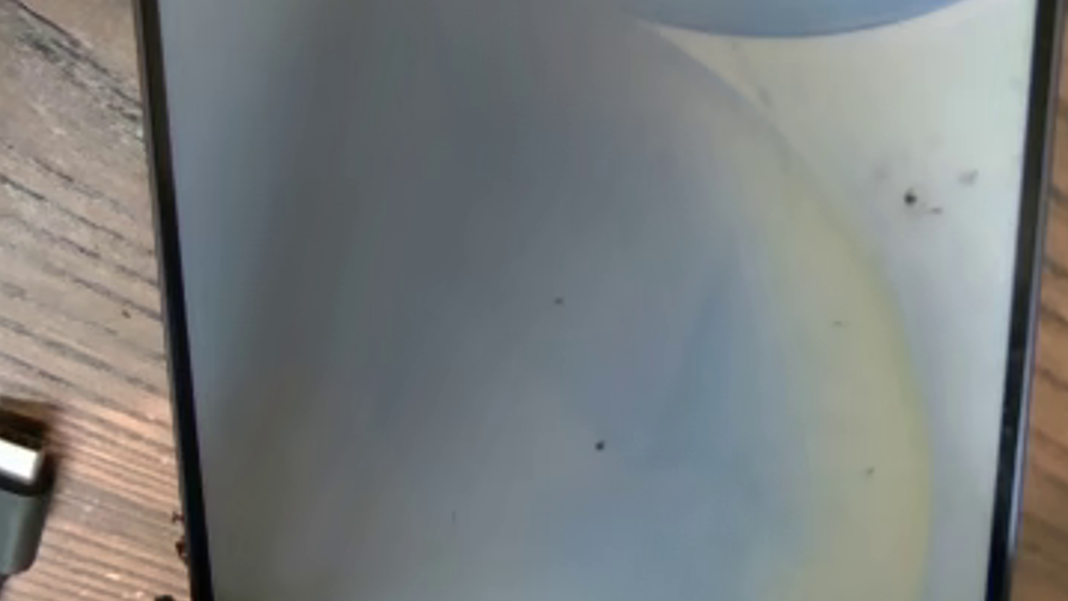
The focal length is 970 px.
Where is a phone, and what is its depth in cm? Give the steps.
Pixel: (602, 55)
Endpoints: (168, 333), (1030, 333)
Size in pixels = 1030 − 168 = 862 px
True size ≈ 7.1 cm
Depth = focal length × true size / size in pixels = 970 × 7.1 / 862 = 8.0 cm
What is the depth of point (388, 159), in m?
0.075
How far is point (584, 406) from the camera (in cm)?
8.0
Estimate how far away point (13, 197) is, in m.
0.106
